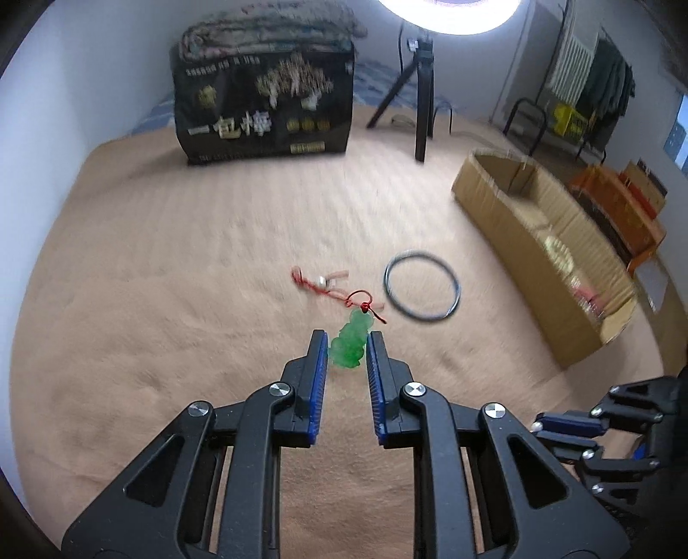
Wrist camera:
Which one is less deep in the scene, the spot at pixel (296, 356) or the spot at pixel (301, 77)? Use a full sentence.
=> Of the spot at pixel (296, 356) and the spot at pixel (301, 77), the lower depth value goes to the spot at pixel (296, 356).
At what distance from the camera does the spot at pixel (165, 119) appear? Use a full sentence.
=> Along the camera's viewing axis, the spot at pixel (165, 119) is 0.460 meters out.
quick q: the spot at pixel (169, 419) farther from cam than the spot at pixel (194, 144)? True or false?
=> False.
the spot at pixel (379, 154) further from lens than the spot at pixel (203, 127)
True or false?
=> True.
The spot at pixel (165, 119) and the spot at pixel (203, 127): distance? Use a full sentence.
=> The segment joining the spot at pixel (165, 119) and the spot at pixel (203, 127) has a length of 0.374 meters.
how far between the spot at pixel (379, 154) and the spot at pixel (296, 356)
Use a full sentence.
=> The distance from the spot at pixel (379, 154) to the spot at pixel (296, 356) is 0.309 meters.
